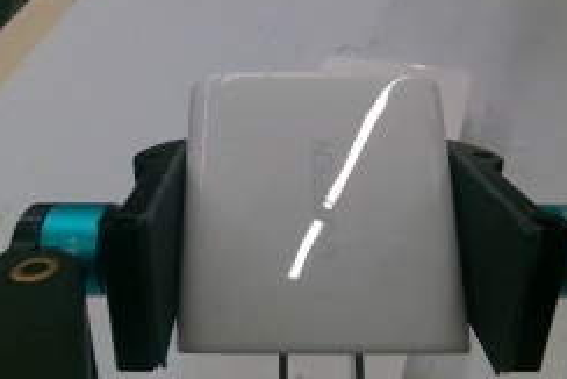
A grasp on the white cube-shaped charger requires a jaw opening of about 1.9 inches.
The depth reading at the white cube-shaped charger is 3.5 inches.
